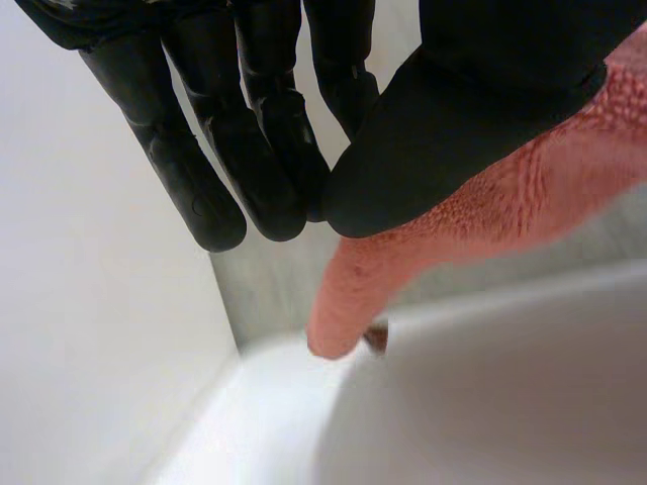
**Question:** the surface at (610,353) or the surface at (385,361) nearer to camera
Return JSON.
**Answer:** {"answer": "surface at (610,353)"}

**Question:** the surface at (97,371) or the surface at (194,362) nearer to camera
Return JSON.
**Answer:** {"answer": "surface at (97,371)"}

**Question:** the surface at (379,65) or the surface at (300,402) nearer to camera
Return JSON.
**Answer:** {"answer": "surface at (300,402)"}

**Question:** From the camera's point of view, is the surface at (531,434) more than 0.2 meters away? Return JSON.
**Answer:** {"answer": true}

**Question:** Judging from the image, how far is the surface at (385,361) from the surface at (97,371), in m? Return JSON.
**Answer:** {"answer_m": 0.302}

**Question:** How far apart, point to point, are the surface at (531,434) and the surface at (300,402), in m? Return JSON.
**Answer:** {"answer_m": 0.225}

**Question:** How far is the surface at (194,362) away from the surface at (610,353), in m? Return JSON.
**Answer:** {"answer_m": 0.459}

